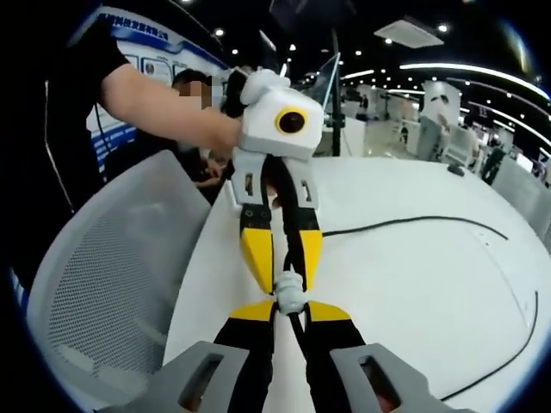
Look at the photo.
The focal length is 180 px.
From this photo, how wide is the gland? Use meters.
Answer:
0.019 m
What depth would a depth sensor at the camera report for the gland?
A) 0.205 m
B) 0.108 m
Answer:
B) 0.108 m
